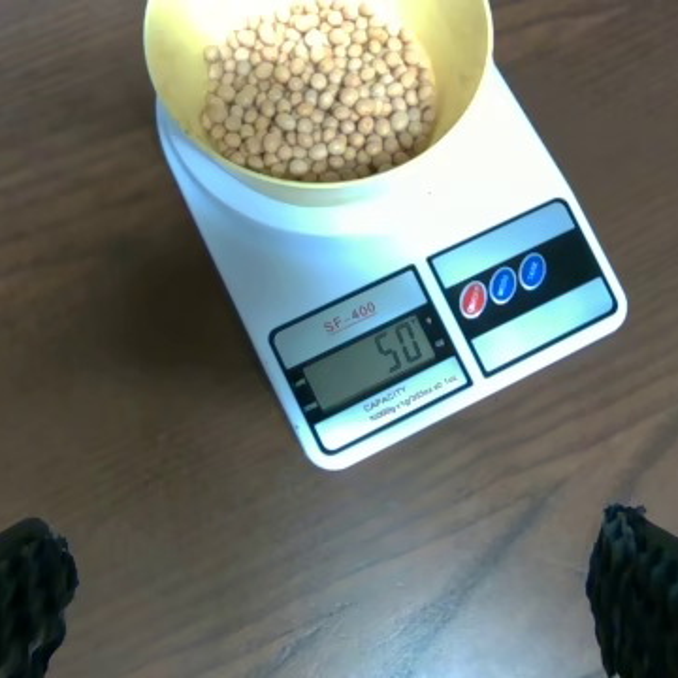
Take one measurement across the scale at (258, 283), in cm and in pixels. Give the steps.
Real span ≈ 15.1 cm
Edge pixels: (231, 296), (541, 141)
Span in pixels = √((541 − 231)² + (296 − 141)²) = 347 px
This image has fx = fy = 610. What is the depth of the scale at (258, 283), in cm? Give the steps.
Depth = focal length × real span ÷ span in pixels = 610 × 15.1 ÷ 347 = 26.5 cm
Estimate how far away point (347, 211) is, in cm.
23.8
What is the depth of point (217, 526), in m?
0.249
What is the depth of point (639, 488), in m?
0.259
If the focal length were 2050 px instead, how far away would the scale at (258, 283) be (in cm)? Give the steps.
Depth = focal length × real span ÷ span in pixels = 2050 × 15.1 ÷ 347 = 89.2 cm
